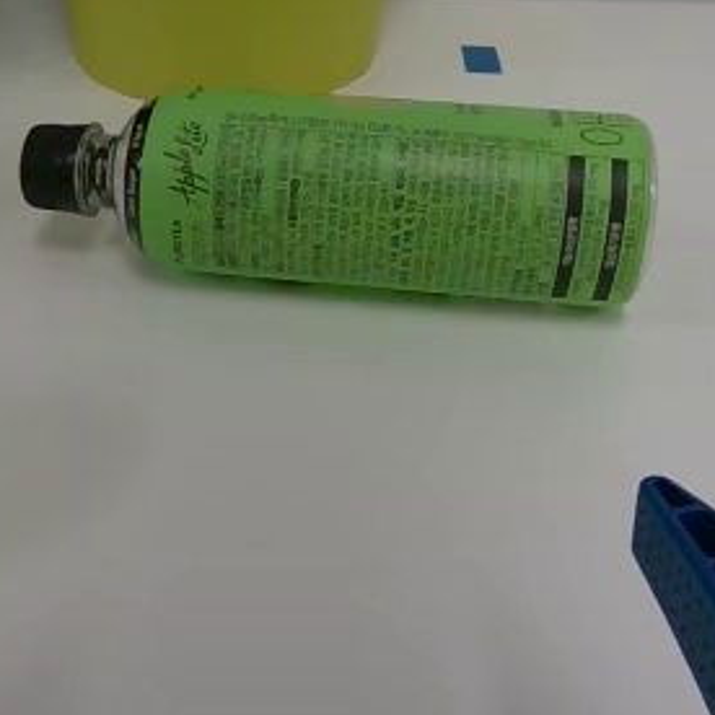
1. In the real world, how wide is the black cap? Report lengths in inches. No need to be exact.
1 in
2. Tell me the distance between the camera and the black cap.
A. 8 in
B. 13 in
B. 13 in
